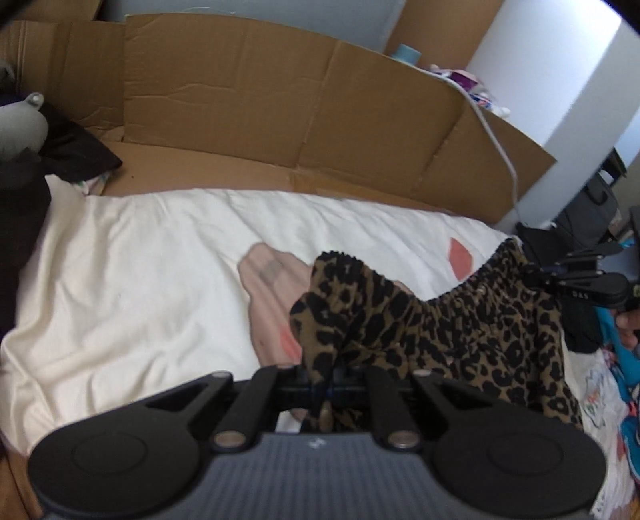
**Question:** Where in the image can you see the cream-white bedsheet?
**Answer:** (140, 272)

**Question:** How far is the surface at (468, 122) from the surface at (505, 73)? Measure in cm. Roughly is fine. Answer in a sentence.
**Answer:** I'd say 30 cm.

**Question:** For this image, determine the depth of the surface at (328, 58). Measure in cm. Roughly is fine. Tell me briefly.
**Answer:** Roughly 31 cm from the viewpoint.

